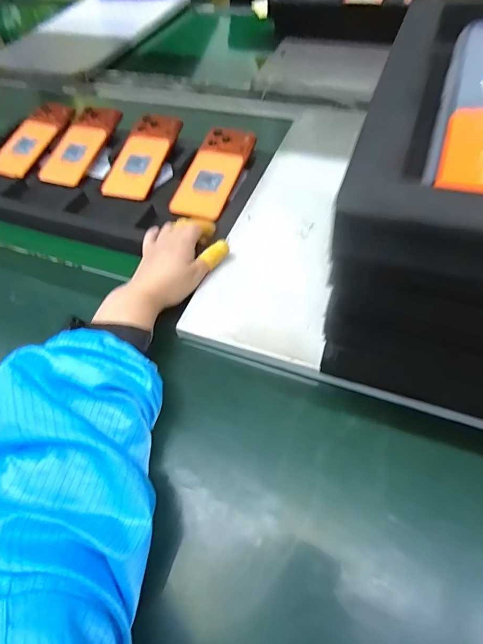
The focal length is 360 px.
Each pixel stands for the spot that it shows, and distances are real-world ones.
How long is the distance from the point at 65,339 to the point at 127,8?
1.18 meters

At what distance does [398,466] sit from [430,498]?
0.102 ft

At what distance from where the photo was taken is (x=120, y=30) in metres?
1.05

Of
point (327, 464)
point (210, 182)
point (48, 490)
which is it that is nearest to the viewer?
point (48, 490)

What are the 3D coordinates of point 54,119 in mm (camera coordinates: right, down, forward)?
(-313, -338, 614)

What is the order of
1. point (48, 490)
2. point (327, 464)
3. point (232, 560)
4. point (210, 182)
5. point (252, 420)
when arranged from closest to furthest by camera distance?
point (48, 490) < point (232, 560) < point (327, 464) < point (252, 420) < point (210, 182)

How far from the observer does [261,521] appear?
28.3 cm

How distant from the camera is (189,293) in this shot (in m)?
0.38

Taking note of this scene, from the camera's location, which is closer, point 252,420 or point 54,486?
point 54,486

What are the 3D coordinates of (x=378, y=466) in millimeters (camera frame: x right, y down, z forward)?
(114, 121, 291)

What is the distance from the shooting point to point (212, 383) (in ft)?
1.16

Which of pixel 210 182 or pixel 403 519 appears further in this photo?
pixel 210 182

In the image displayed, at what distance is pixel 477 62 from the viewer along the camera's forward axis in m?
0.19

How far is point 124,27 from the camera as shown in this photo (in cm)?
104.9

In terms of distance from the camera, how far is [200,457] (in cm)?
31.5

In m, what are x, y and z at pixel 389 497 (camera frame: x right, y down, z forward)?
(0.118, 0.141, 0.279)

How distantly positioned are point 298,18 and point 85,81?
1.505 ft

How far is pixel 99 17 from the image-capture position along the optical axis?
1.01 metres

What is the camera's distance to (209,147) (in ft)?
1.73

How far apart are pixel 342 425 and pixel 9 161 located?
63.4 cm

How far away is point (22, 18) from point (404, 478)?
7.028 ft

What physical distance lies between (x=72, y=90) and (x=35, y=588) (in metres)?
0.88

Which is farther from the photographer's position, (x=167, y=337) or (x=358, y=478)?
(x=167, y=337)
